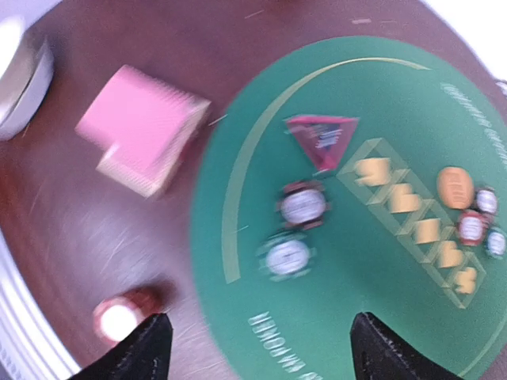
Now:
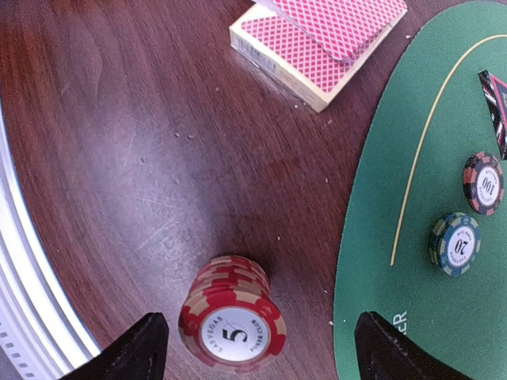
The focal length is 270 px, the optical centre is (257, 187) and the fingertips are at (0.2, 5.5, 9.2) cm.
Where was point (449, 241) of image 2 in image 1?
[275, 256]
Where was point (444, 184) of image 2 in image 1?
[262, 216]
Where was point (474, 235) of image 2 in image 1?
[304, 245]
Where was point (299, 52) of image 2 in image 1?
[134, 164]
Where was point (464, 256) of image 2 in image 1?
[299, 262]
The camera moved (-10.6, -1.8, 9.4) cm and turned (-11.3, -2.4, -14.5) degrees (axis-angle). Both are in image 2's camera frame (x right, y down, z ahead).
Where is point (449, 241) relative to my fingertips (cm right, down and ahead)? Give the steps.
Same point in image 1: (275, 256)
Lens distortion: too large to triangulate
Depth ~ 13.6 cm
Right of the camera ~ 12.0 cm
Down from the camera ~ 3.3 cm
From the fingertips = (right, down, depth) - fingertips = (12.0, 3.3, 13.6) - (0.2, 5.5, 9.2) = (11.8, -2.2, 4.4) cm
Would the fingertips close on that exact spot? no
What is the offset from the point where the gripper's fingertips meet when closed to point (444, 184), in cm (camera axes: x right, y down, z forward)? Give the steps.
Same point in image 1: (262, 216)
Lens distortion: too large to triangulate
Depth ~ 14.5 cm
Right of the camera ~ 12.1 cm
Down from the camera ~ -0.2 cm
From the fingertips = (right, down, depth) - fingertips = (12.1, -0.2, 14.5) - (0.2, 5.5, 9.2) = (11.9, -5.7, 5.3) cm
Would the fingertips close on that exact spot? no
